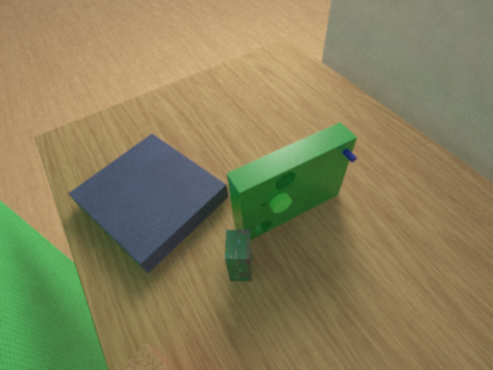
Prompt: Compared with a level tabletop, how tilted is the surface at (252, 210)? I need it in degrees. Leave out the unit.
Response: 90

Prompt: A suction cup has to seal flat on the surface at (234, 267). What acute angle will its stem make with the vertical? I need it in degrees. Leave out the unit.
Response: 90

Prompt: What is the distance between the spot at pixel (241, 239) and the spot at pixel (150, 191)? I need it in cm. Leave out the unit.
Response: 20.8

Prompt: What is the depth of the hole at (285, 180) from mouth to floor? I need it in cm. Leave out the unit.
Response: 1.2

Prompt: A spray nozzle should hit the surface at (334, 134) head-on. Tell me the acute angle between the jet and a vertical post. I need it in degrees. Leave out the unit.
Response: 0

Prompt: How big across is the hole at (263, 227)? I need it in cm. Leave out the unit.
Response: 3.4

